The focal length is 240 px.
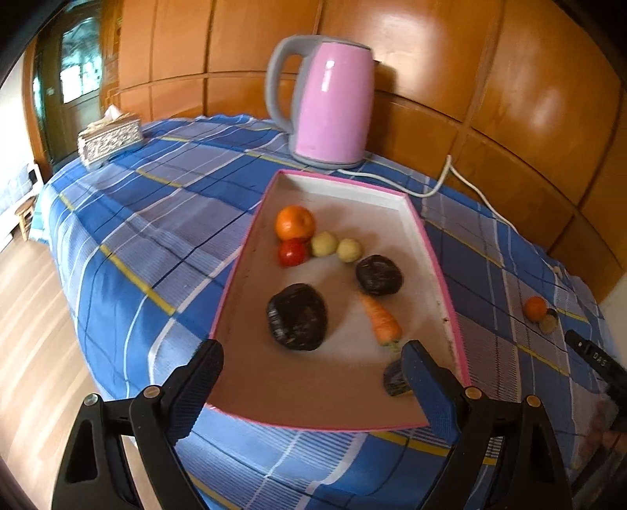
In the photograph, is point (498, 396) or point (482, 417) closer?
point (482, 417)

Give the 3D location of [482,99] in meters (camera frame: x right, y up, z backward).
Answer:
(0.363, 0.371, -0.312)

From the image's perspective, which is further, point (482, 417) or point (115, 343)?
point (115, 343)

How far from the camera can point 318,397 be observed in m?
0.153

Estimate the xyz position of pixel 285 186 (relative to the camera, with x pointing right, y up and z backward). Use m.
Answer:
(-0.036, 0.120, -0.316)

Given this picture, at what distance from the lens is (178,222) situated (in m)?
0.253

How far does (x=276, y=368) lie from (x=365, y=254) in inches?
6.08

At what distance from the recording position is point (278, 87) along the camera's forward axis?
0.302 meters

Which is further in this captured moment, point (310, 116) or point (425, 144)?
point (425, 144)

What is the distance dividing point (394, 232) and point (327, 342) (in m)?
0.179

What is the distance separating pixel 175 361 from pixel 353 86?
16.90 inches

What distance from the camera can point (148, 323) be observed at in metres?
0.171

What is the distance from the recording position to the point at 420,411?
0.490 ft

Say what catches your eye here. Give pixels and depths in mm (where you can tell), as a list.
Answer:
- carrot [381, 320]: 185 mm
- pink-rimmed tray [435, 267]: 223 mm
- tissue box [110, 137]
- tomato [293, 252]: 217 mm
- pink kettle [329, 102]: 314 mm
- wooden floor [35, 334]

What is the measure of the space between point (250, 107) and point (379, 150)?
0.396 meters

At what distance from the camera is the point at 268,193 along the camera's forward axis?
269 mm

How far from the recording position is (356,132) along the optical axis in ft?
1.188

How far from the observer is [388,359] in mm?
179
